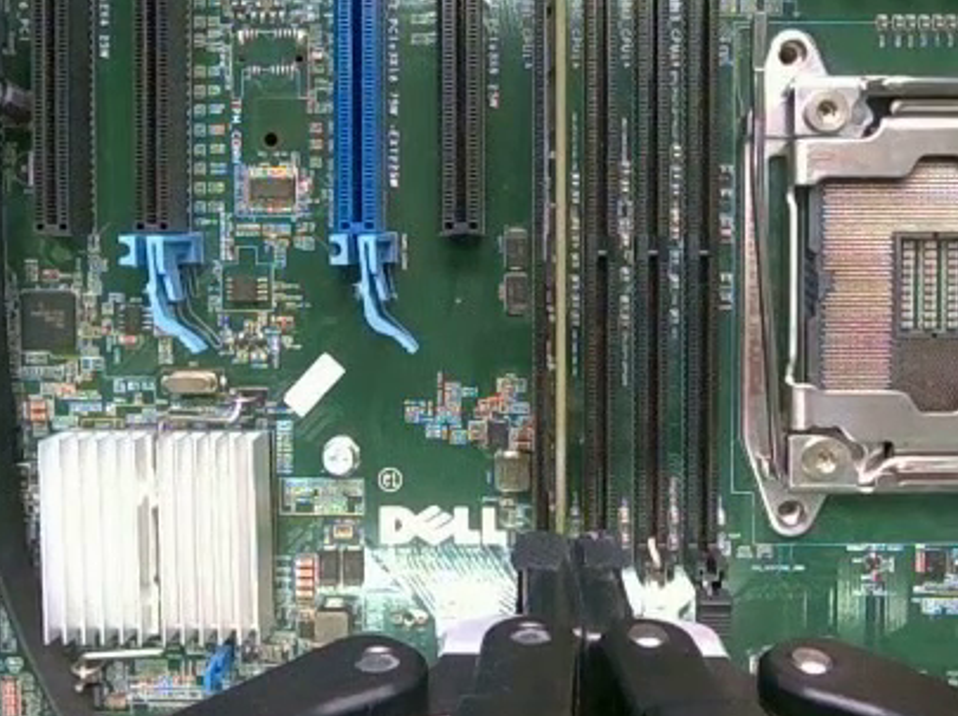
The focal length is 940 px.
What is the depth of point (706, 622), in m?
0.188
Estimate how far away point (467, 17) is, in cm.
18.8
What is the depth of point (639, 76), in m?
0.188
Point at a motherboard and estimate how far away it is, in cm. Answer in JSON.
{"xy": [266, 76], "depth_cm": 19.2}
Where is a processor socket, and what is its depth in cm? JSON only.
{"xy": [933, 284], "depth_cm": 18.8}
